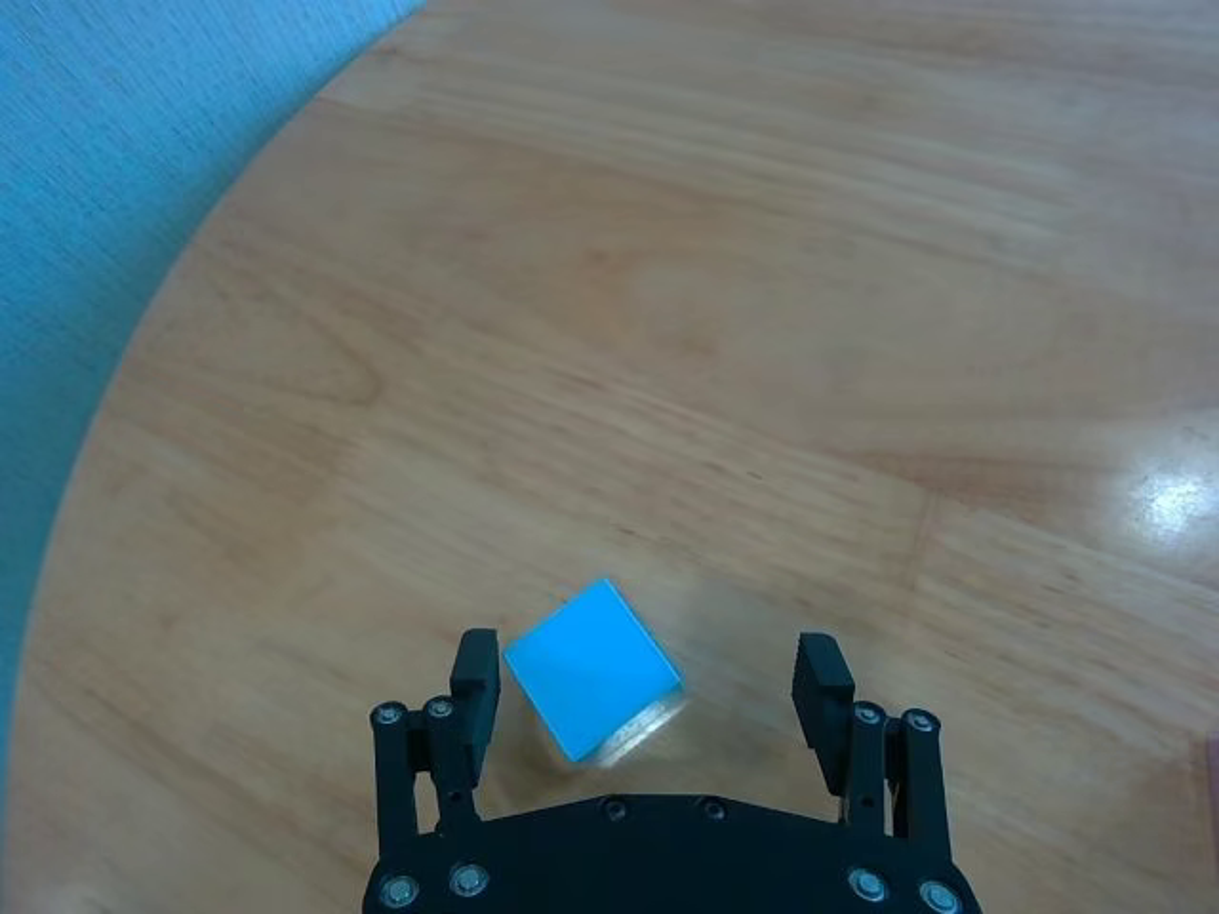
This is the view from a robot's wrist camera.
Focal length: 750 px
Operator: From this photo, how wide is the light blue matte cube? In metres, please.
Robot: 0.030 m
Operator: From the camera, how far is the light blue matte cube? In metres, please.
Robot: 0.170 m
